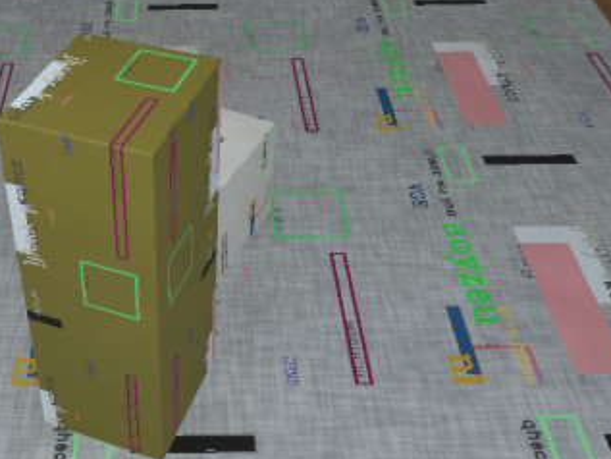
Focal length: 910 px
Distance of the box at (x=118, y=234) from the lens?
approximately 37.6cm
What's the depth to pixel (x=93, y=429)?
approximately 47.1cm
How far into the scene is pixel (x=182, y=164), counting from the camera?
approximately 38.3cm
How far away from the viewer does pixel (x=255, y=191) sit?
approximately 59.5cm
